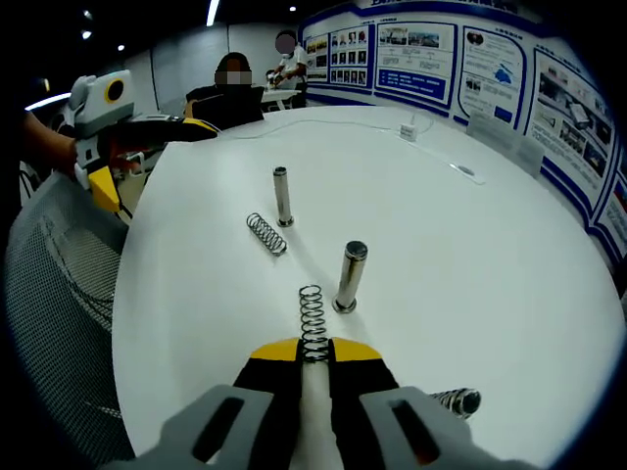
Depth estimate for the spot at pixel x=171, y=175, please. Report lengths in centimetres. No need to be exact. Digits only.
31
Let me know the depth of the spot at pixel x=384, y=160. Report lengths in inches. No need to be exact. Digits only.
13
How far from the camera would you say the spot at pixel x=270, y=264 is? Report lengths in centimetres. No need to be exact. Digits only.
17
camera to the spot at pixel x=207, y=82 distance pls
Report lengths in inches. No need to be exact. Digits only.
108
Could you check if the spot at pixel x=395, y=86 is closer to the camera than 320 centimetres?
yes
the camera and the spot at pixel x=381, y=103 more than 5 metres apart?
no
